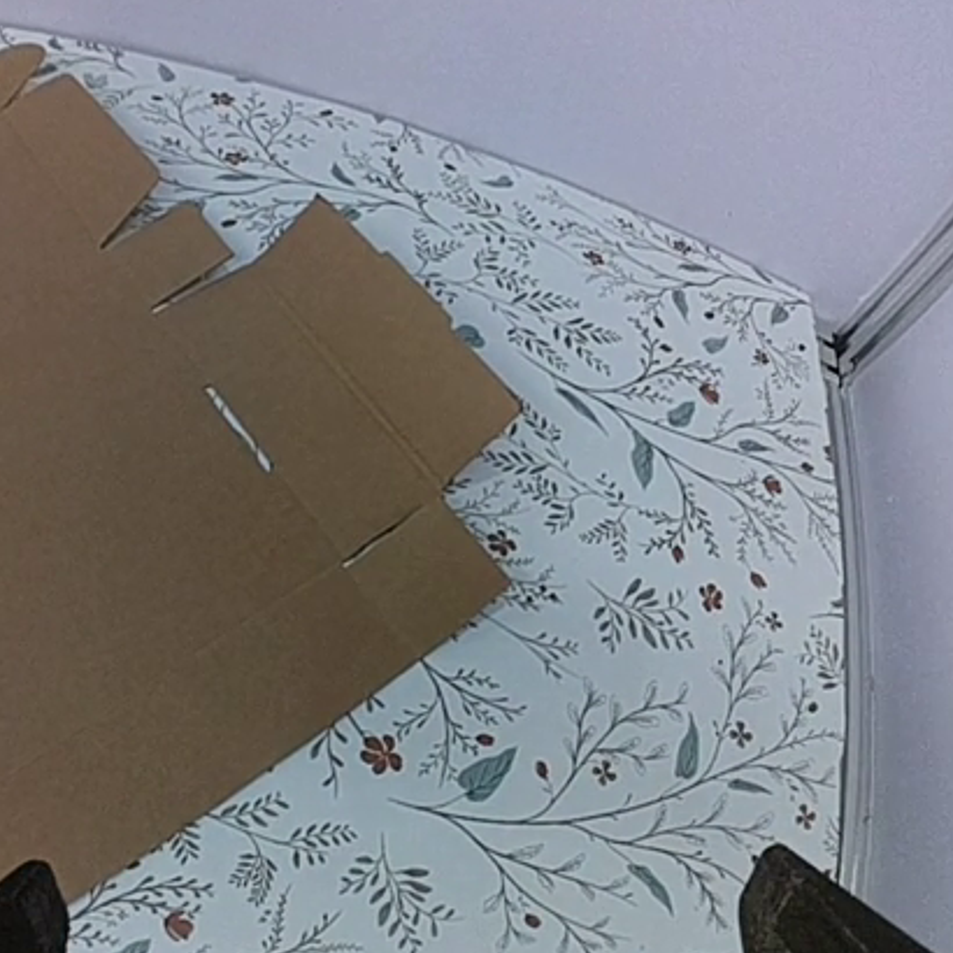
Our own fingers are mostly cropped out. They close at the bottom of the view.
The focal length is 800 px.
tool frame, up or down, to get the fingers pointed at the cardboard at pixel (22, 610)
Down
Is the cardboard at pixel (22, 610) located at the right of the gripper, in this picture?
No
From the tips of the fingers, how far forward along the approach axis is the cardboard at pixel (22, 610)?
Approx. 218 mm
